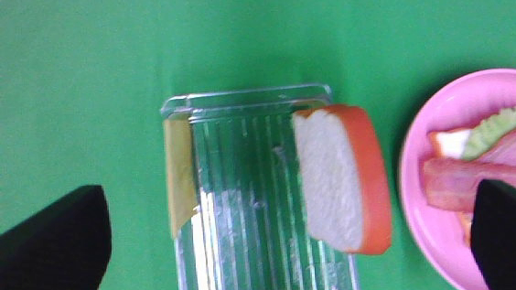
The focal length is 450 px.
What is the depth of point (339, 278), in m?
0.40
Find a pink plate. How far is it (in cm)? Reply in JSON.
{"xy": [474, 96], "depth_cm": 42.1}
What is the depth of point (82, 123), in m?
0.38
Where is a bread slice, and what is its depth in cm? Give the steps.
Pixel: (344, 183)
Edge pixels: (333, 106), (354, 251)
Apparent size = √((354 - 333)² + (251 - 106)²) = 147 px
Real size ≈ 9.4 cm
Depth = focal length · real size / apparent size = 450 · 9.4 / 147 = 28.8 cm
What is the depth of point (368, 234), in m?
0.27
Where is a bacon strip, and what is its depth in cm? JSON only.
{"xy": [452, 179], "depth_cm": 38.8}
